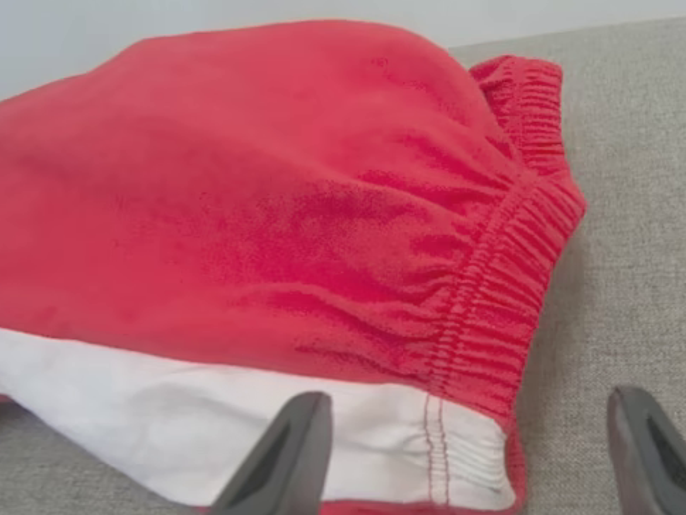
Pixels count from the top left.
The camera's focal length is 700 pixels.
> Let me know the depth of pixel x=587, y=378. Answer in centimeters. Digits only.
16.2
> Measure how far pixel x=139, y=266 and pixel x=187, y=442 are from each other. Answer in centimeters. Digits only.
4.4
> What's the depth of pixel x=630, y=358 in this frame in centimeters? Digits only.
16.3
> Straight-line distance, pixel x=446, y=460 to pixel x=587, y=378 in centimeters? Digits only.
4.6
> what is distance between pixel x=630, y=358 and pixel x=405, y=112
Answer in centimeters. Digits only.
8.4
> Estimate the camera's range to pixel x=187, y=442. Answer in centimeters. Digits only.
16.1
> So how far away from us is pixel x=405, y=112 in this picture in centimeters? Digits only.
18.5
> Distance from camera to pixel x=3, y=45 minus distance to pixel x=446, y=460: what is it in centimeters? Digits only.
57.3
